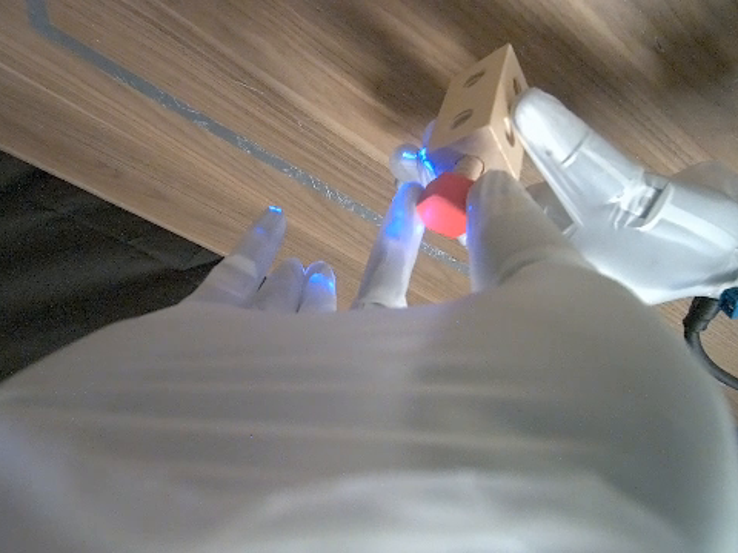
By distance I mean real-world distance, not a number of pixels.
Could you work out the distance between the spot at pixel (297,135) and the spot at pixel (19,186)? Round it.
About 44 cm, straight-line.
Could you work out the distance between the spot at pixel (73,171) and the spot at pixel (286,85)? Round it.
About 37 cm, straight-line.
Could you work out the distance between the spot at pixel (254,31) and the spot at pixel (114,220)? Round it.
About 39 cm, straight-line.
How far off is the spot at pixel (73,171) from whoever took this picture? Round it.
45 cm or so.
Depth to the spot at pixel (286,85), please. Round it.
Around 31 cm.
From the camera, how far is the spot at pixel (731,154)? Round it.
31 cm or so.
